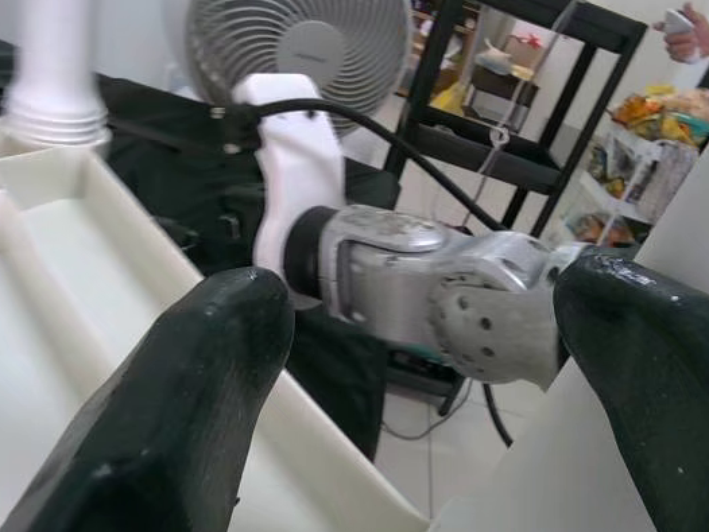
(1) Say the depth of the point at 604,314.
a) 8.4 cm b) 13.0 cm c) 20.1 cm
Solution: a) 8.4 cm
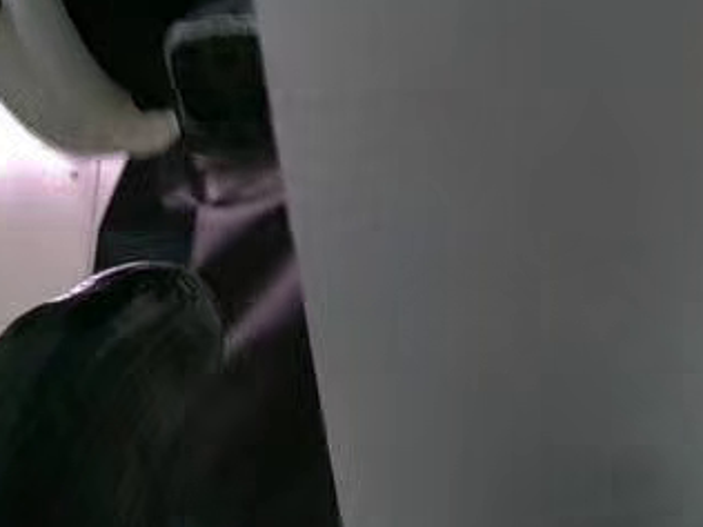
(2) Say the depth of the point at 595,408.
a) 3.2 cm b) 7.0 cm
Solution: b) 7.0 cm
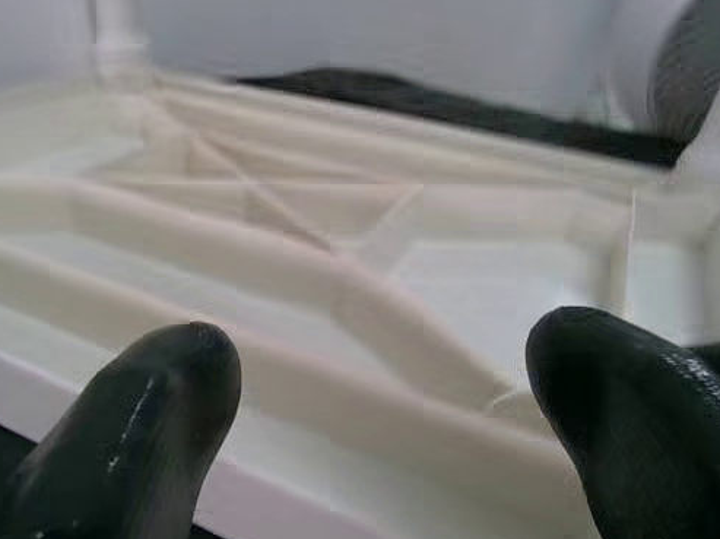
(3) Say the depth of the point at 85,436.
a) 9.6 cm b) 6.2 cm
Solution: b) 6.2 cm
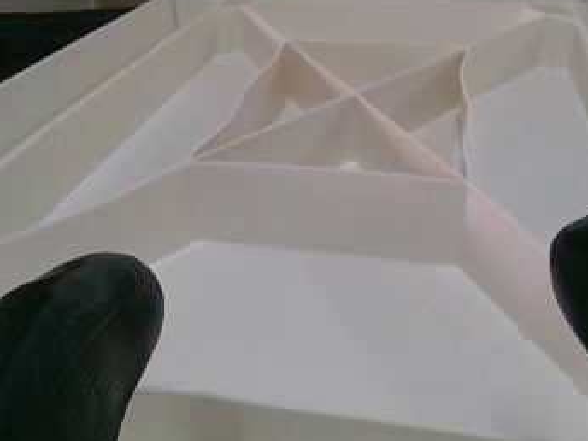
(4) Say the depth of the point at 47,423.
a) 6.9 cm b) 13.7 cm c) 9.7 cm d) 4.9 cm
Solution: a) 6.9 cm
